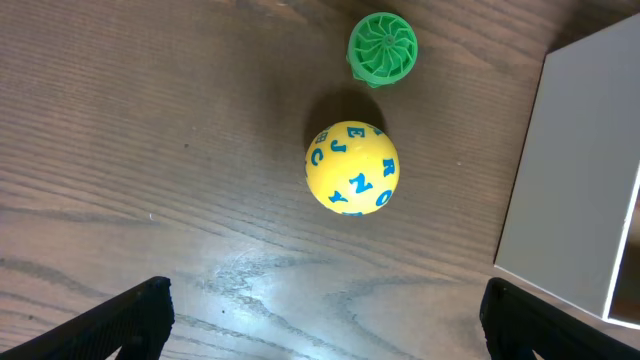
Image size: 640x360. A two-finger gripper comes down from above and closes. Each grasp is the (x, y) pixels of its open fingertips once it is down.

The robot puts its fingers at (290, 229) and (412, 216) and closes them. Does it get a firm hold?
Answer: No

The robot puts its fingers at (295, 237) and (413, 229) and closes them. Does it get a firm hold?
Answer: No

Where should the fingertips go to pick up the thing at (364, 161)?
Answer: [[348, 227], [352, 109]]

